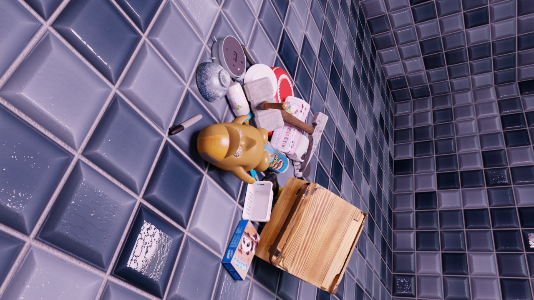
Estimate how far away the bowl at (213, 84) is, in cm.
106.8
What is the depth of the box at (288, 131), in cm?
135.4
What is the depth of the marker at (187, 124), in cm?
96.7
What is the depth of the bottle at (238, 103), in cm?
116.6
